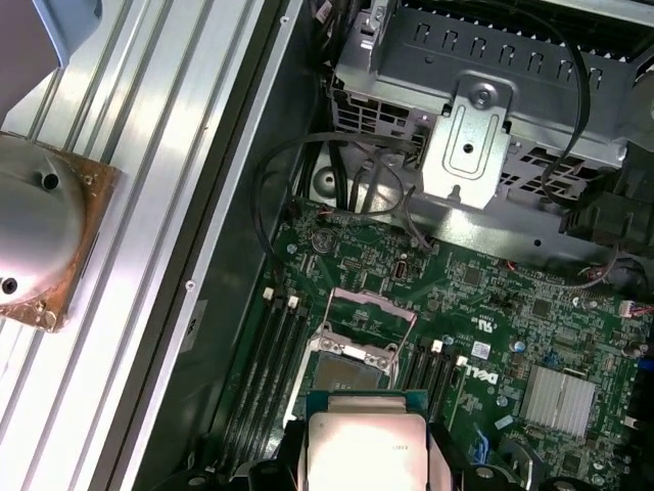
The small heat sink measures 4.9 cm across.
The cpu cover has a depth from the camera of 32.8 cm.
In this photo, of the small heat sink and the metal drive cage, the more distant one is the small heat sink.
